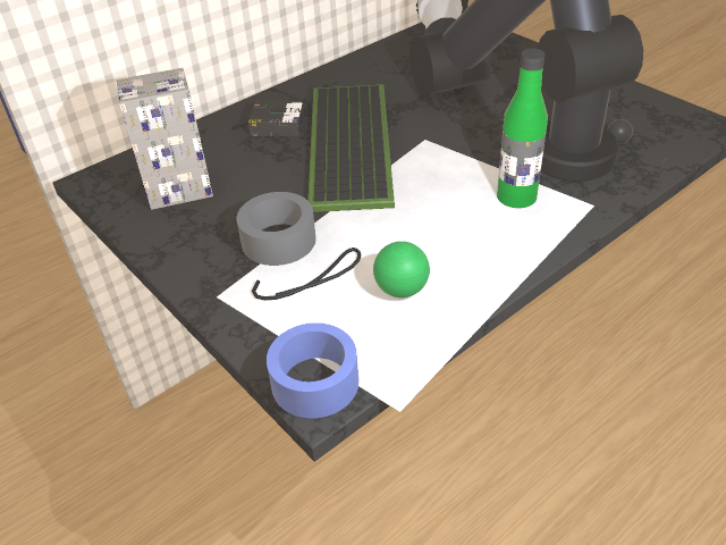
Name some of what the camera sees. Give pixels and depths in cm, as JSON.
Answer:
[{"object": "keyboard", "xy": [349, 150], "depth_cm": 122.0}, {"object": "box", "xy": [165, 137], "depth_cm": 108.0}]

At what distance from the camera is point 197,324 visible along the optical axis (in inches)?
38.03

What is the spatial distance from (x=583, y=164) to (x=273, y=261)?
490 millimetres

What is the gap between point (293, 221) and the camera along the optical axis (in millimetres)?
1099

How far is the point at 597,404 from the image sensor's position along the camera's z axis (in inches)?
63.30

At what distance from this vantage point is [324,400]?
2.714 feet

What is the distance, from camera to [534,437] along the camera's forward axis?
155.4 cm

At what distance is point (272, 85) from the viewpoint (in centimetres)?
146.1

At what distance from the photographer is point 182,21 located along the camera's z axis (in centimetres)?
126.4

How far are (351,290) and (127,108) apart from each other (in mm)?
400

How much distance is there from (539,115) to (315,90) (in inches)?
19.66

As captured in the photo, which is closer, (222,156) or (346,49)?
(222,156)

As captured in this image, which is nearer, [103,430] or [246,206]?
[246,206]

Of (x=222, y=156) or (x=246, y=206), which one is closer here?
(x=246, y=206)

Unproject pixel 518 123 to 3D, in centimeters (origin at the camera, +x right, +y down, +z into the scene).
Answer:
(21.3, -20.3, 101.8)

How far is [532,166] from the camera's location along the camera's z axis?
106.2cm

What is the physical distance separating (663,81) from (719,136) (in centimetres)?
152.4

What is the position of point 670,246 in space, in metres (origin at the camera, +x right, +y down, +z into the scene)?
(0.812, -0.067, 1.970)
